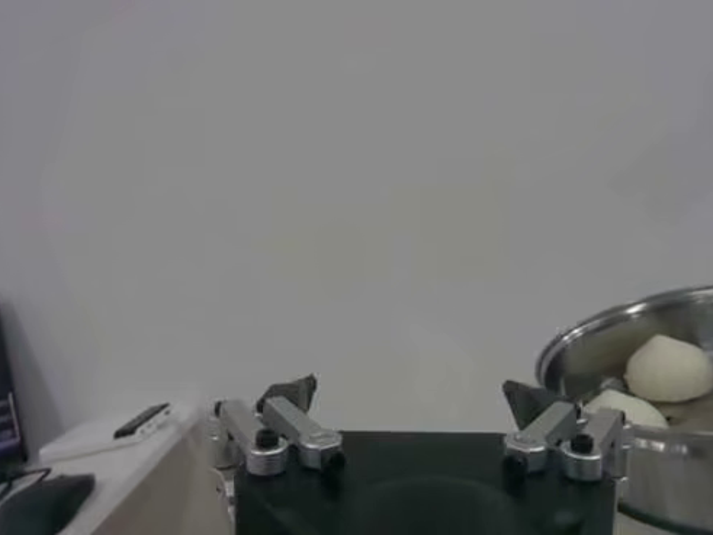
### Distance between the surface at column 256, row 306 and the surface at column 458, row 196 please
The distance is about 33.0 centimeters.

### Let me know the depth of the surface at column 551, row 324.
Looks like 65.6 centimeters.

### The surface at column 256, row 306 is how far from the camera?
Its depth is about 71.1 centimeters.

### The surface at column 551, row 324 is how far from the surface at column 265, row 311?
41.2 centimeters

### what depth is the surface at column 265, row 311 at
About 71.1 centimeters.

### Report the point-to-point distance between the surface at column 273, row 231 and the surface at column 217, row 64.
~24.2 centimeters

